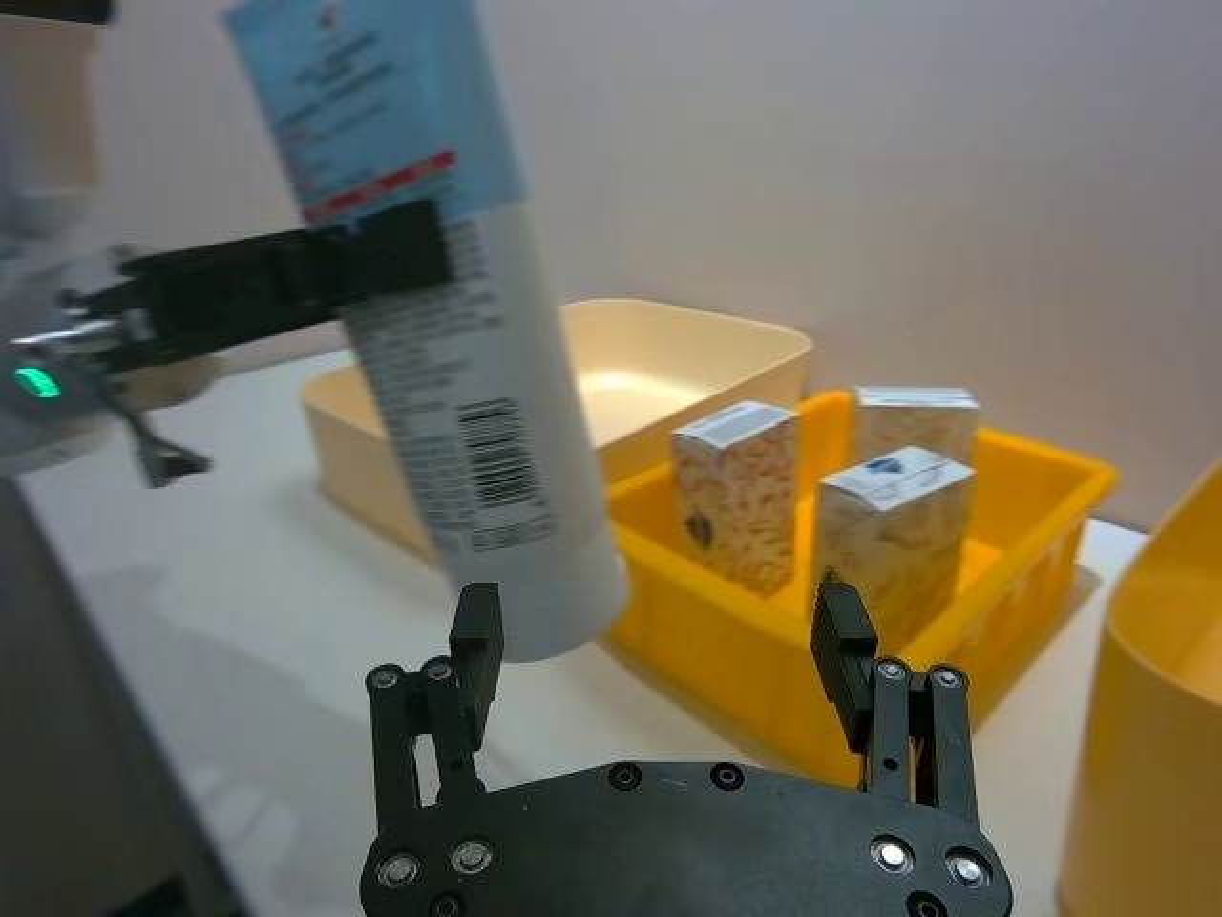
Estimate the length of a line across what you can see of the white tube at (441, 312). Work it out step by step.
Actual span ~ 5.0 cm
Edge pixels: (355, 346), (540, 274)
Apparent span = sqrt((540 - 355)**2 + (346 - 274)**2) = 199 px
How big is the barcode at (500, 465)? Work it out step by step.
Actual span ~ 2.7 cm
Edge pixels: (485, 401), (509, 503)
Apparent span = sqrt((509 - 485)**2 + (503 - 401)**2) = 105 px
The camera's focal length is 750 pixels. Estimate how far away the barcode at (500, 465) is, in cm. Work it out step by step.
Distance = focal length * actual span / apparent span = 750 * 2.7 / 105 = 19.3 cm
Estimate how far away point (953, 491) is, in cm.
31.7
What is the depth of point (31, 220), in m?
0.260
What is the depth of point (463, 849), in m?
0.111
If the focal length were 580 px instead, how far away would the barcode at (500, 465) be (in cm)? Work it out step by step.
Distance = focal length * actual span / apparent span = 580 * 2.7 / 105 = 14.9 cm
